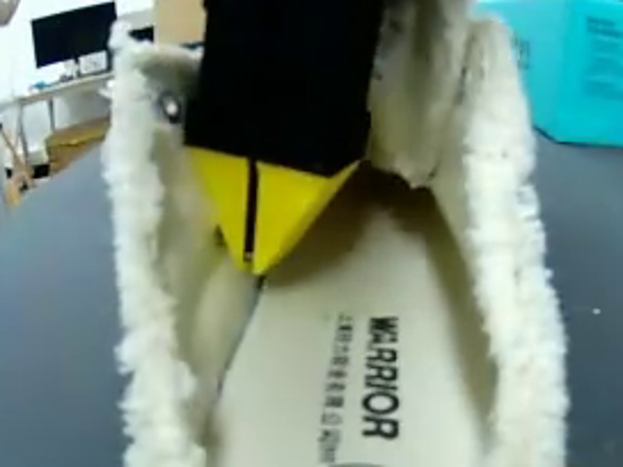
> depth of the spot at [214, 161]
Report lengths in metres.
Approximately 0.130m.
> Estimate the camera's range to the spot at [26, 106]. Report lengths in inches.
The depth is 113.1in.
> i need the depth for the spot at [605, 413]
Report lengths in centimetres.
The depth is 11.6cm.
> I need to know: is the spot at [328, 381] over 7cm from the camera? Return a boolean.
True
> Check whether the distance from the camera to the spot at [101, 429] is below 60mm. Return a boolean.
False
